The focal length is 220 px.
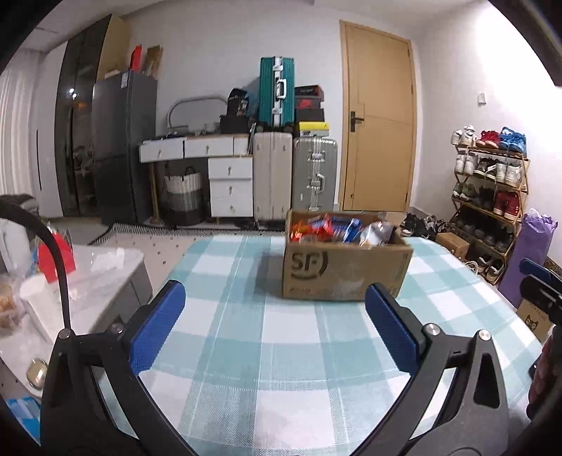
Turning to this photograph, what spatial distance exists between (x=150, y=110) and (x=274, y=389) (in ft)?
8.524

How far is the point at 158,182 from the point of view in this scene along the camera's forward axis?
6.716 ft

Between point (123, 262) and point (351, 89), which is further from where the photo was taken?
point (351, 89)

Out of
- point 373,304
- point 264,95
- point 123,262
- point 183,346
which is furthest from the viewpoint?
point 264,95

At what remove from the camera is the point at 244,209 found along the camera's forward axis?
203.6 centimetres

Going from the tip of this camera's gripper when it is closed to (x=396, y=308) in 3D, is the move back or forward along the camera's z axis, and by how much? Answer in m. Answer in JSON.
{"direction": "back", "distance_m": 0.050}

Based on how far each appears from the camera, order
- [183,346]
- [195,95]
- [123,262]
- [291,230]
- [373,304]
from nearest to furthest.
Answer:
[373,304]
[183,346]
[291,230]
[123,262]
[195,95]

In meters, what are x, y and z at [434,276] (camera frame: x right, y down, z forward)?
(0.422, 0.146, 0.445)

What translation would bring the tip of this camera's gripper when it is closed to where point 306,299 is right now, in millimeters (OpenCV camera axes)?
(62, 120, 275)

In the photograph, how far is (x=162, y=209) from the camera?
2146 mm

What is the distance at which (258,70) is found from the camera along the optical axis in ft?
6.726

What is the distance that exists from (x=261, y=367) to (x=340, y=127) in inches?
103.22

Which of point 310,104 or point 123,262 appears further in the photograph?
point 310,104

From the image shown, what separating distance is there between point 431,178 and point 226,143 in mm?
2649

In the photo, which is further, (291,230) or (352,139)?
(352,139)

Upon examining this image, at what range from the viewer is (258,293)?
42.5cm

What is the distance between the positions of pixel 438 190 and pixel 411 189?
0.514 meters

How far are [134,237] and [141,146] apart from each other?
0.945 meters

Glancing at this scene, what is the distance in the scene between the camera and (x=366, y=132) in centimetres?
242.0

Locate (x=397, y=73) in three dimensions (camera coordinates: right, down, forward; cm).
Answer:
(170.4, -205.8, 210.8)

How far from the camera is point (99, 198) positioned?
2.093 metres

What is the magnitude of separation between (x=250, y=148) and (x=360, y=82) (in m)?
1.747

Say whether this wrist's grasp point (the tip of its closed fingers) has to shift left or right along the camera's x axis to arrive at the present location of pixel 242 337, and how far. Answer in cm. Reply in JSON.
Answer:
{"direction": "left", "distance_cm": 5.2}

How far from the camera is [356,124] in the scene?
7.827 ft

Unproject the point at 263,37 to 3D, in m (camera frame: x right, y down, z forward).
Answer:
(-0.132, -2.210, 1.880)

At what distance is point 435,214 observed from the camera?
91.19 inches

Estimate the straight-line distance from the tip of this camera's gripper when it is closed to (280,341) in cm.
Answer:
23.7
